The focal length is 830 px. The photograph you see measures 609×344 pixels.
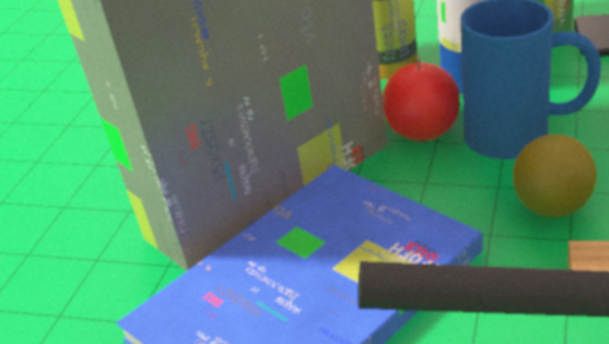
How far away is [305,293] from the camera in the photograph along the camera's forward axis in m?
0.519

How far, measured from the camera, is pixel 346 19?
58.1cm

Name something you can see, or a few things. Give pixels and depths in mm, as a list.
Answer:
- book (291, 301): 516 mm

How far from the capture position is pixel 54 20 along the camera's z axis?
938mm

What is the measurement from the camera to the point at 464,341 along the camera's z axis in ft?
1.600

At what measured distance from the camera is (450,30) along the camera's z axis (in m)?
0.682

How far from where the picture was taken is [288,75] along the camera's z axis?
0.566 m

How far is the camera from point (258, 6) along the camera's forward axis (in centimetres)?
52.8
